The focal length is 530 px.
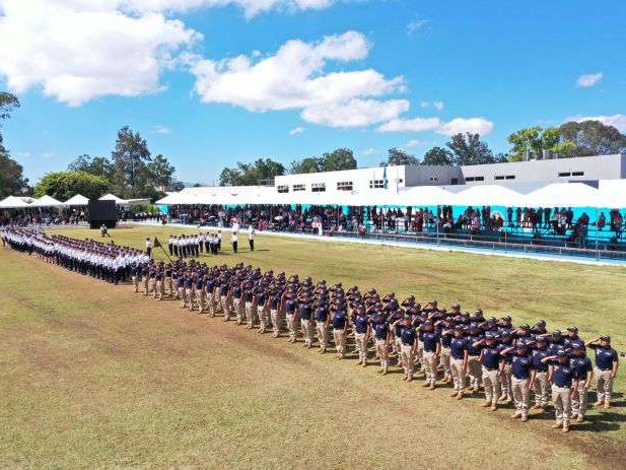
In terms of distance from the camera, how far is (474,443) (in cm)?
782

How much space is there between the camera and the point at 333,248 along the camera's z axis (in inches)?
1291

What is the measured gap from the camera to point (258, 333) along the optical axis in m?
13.8

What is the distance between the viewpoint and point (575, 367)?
8377 mm

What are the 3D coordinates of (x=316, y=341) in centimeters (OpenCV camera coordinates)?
(7, 266, 1313)

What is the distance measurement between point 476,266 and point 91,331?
16.8 metres

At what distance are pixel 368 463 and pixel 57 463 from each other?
172 inches

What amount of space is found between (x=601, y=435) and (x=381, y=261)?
18.5 metres

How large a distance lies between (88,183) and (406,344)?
76.7m

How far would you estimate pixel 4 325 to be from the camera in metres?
14.8

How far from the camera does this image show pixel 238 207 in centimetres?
5630

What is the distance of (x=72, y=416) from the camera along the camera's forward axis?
8787mm

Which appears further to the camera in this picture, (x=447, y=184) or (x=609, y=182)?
(x=447, y=184)

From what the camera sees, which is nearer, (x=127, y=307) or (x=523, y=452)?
(x=523, y=452)

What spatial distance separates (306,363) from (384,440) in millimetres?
3712

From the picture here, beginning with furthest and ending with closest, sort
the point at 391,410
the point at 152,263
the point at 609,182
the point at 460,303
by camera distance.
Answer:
the point at 609,182, the point at 152,263, the point at 460,303, the point at 391,410

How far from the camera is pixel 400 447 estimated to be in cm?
769

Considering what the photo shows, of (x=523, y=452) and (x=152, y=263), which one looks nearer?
(x=523, y=452)

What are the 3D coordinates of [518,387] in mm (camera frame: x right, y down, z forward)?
(3334, 2467, 8621)

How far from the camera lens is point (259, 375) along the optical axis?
1071cm

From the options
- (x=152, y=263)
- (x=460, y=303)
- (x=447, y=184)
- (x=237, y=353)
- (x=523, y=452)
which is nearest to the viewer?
(x=523, y=452)

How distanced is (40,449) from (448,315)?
7582 millimetres

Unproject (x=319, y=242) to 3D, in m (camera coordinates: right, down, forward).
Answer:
(0.42, 0.50, 36.81)
